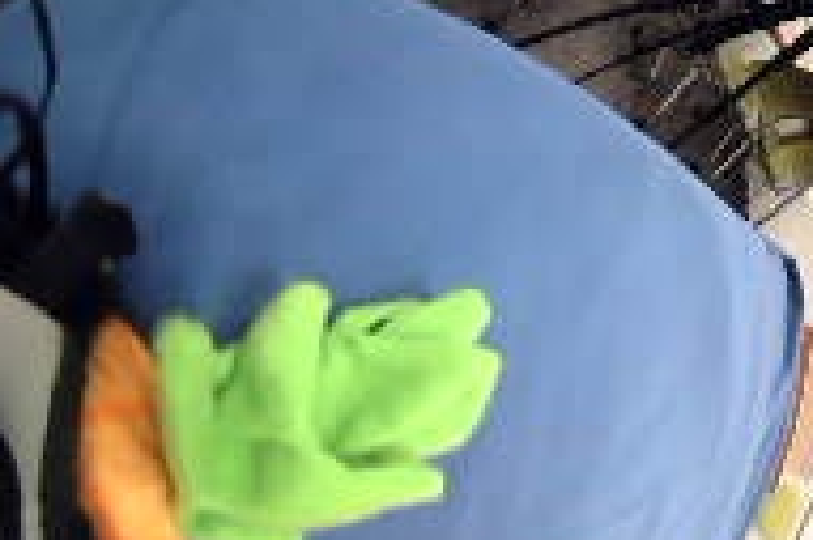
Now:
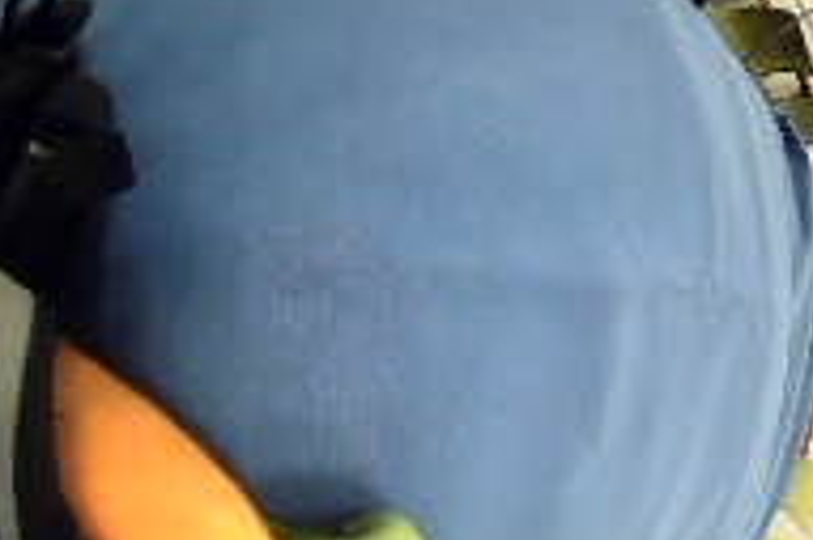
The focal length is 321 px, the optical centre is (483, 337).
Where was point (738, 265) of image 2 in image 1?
[725, 454]
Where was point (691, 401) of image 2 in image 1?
[683, 533]
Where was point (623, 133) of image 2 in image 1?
[685, 442]
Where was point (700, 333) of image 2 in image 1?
[694, 504]
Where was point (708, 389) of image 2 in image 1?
[693, 523]
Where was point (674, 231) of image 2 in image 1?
[694, 470]
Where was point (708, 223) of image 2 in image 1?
[714, 449]
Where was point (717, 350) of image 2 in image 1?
[702, 505]
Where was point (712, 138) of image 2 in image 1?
[733, 389]
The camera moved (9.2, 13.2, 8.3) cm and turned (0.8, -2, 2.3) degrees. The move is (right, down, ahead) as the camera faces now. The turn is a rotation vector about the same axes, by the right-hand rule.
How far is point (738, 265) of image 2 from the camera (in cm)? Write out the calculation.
In image 1: (725, 454)
Lens distortion: too large to triangulate
Depth ≈ 13.3 cm
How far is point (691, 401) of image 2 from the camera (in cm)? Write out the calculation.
In image 1: (683, 533)
Lens distortion: too large to triangulate
Depth ≈ 12.1 cm
